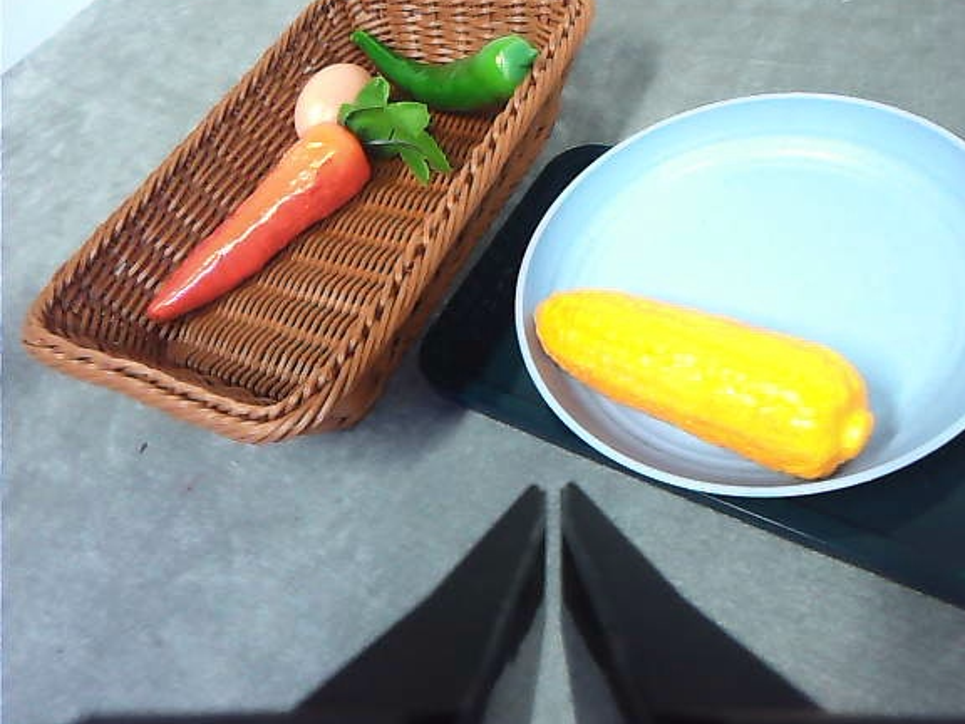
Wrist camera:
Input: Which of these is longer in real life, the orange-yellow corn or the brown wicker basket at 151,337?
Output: The brown wicker basket
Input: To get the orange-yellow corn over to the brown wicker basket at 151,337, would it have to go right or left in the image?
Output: Left
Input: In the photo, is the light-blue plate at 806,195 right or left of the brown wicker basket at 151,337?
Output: Right
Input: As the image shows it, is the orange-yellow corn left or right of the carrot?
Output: Right
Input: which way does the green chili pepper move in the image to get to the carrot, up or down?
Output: Down
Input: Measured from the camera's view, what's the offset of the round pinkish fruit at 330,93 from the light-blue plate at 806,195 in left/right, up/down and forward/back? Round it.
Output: Left: 9 in, then up: 3 in, then forward: 3 in
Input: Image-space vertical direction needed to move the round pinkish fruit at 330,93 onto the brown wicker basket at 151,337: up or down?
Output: Down
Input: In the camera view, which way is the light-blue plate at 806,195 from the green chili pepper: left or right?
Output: Right
